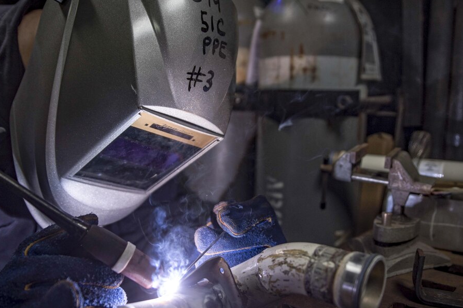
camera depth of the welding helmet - 61 cm
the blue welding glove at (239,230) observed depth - 68 cm
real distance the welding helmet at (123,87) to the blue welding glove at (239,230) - 23 cm
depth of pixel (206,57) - 64 cm
